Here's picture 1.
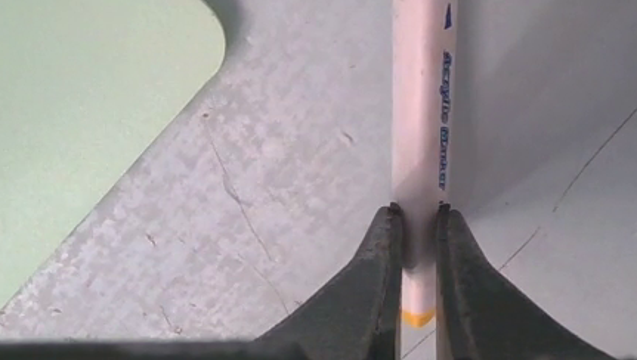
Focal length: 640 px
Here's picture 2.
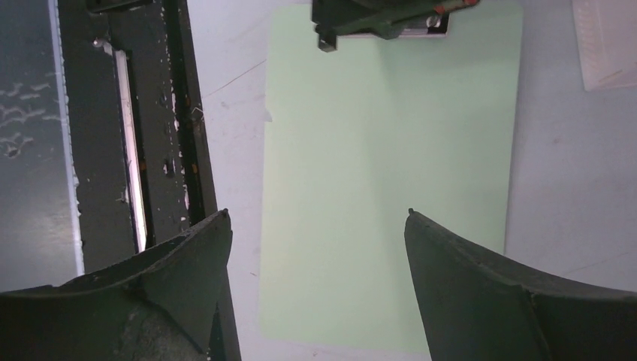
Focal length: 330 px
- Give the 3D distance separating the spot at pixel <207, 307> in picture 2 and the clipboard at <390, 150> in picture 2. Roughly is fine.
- 23 centimeters
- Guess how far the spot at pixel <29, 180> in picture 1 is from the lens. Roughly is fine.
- 17 centimeters
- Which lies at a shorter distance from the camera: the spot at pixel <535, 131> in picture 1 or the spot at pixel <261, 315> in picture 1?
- the spot at pixel <535, 131> in picture 1
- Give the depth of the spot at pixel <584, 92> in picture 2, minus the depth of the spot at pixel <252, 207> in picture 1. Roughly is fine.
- 12 centimeters
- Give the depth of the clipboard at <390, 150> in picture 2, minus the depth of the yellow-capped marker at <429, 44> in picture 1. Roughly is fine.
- 18 centimeters
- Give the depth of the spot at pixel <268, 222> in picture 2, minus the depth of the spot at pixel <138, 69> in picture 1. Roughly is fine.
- 17 centimeters
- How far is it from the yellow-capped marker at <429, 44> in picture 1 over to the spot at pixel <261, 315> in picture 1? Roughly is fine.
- 9 centimeters
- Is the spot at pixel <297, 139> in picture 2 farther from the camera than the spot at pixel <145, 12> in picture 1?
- yes
